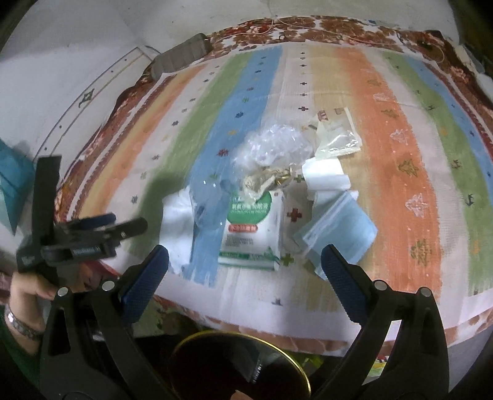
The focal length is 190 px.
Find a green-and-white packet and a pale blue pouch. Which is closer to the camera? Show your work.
Green-and-white packet: pixel (251, 231), depth ≈ 22.4 cm
Pale blue pouch: pixel (335, 237), depth ≈ 19.2 cm
Depths: 19.2 < 22.4
Answer: pale blue pouch
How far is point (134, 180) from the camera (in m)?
0.407
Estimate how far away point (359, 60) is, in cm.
40.8
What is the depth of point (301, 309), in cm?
18.2
